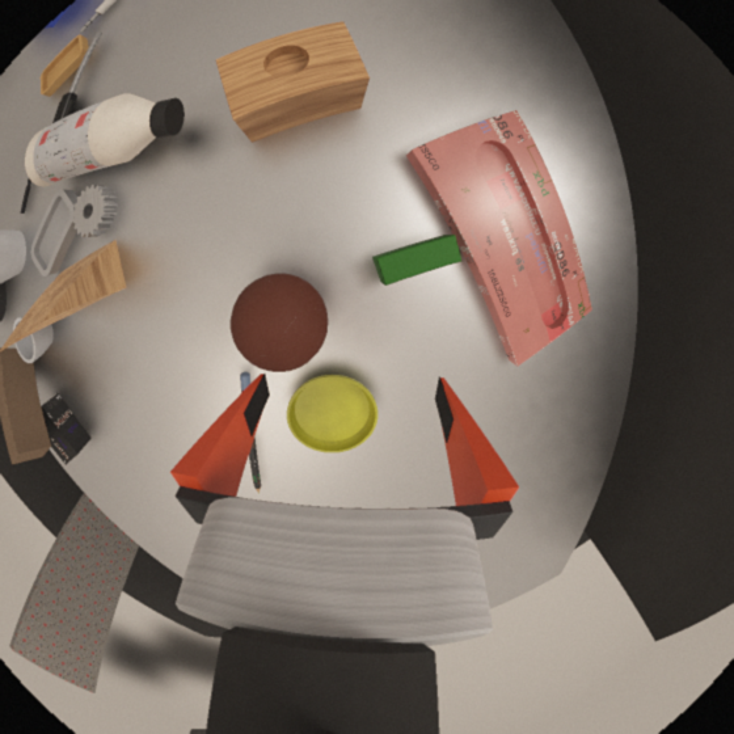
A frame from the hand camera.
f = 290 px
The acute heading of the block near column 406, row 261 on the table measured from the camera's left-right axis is 19 degrees.
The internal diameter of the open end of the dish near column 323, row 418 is 7.5 cm.
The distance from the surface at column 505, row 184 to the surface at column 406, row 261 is 11.5 cm.
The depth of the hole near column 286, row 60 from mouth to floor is 1.0 cm.
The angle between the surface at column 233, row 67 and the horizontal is 0 degrees.
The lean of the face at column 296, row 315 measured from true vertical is 54 degrees.
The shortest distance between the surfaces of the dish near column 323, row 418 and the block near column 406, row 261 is 8.0 cm.
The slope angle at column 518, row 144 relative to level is 0 degrees.
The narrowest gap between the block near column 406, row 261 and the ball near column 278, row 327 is 4.4 cm.
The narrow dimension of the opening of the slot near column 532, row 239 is 3.7 cm.
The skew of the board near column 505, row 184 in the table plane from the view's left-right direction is 57 degrees.
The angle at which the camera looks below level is 64 degrees.
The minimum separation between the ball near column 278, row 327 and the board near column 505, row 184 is 11.2 cm.
